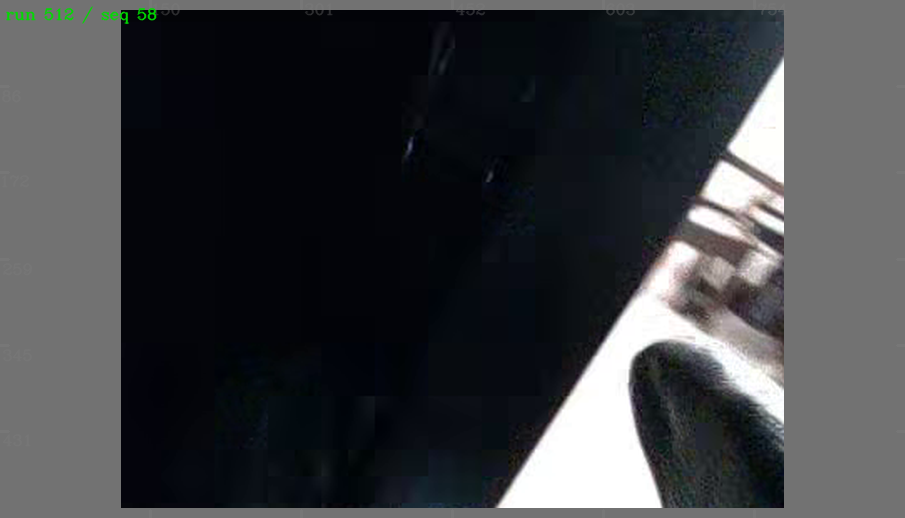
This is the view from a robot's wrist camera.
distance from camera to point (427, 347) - 0.081 m
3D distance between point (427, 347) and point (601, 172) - 0.028 m
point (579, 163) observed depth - 0.072 m
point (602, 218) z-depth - 0.075 m
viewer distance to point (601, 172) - 0.073 m
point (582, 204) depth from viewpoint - 0.074 m
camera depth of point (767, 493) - 0.066 m
